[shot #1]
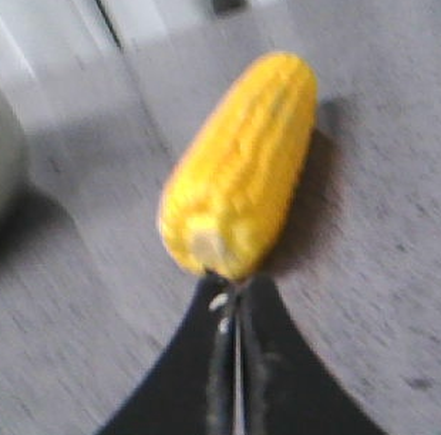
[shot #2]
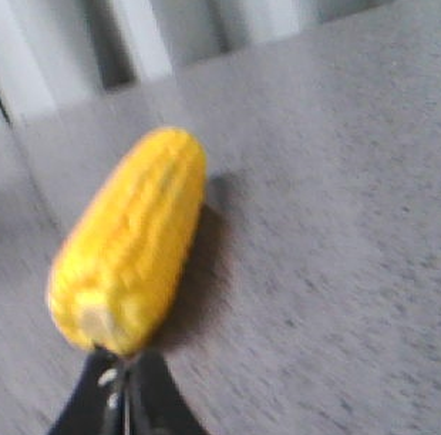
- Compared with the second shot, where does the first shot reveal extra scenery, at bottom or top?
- Bottom.
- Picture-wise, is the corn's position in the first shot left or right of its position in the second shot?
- Right.
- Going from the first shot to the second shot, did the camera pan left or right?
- Right.
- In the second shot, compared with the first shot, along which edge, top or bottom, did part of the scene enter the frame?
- Top.
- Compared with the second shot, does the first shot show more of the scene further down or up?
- Down.
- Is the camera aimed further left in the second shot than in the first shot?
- No.
